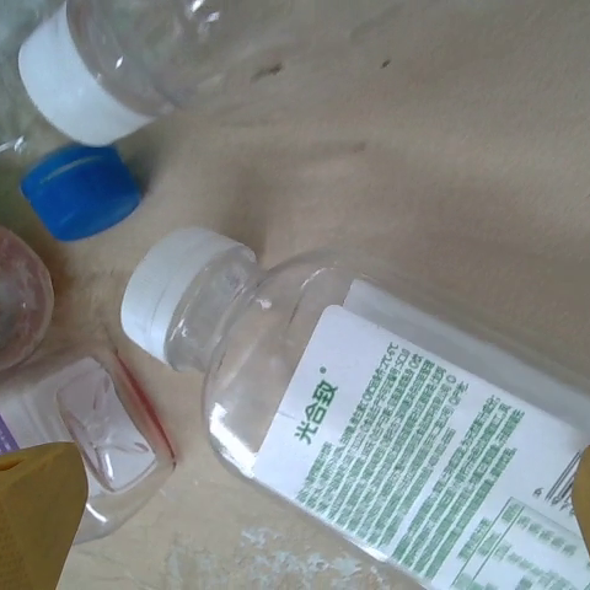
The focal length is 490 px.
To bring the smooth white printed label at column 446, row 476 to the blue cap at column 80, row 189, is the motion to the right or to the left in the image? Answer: Left
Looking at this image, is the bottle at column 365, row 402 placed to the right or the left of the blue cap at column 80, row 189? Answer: Right
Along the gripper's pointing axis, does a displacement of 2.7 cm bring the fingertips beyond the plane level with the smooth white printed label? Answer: Yes
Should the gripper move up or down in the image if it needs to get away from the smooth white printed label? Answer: Up
